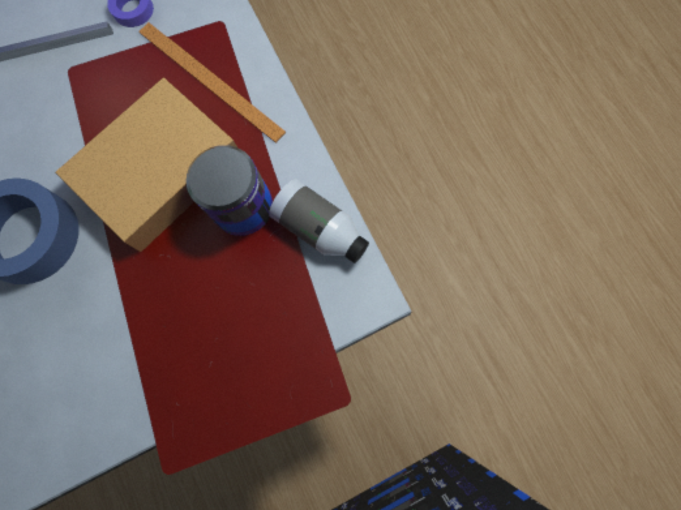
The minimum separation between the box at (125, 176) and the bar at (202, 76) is 1.4 in.
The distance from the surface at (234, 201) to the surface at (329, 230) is 4.4 in.
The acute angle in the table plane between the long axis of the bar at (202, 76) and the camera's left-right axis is 41°.
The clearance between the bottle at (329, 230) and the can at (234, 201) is 0.2 in.
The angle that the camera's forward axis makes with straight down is 14°.
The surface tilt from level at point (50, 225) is 1°.
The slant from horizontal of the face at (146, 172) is 0°.
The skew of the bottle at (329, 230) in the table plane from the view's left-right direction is 36°.
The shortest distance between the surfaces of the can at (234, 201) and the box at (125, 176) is 0.5 in.
